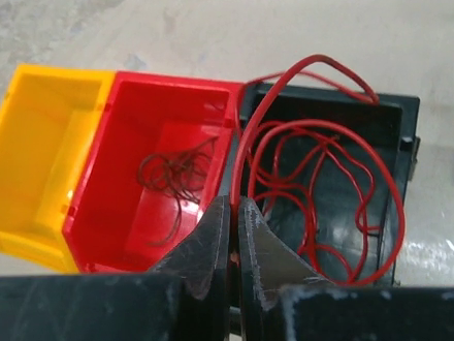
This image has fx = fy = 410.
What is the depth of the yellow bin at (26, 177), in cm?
38.2
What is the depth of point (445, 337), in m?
0.031
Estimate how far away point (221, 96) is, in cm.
31.3
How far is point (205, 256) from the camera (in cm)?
8.9
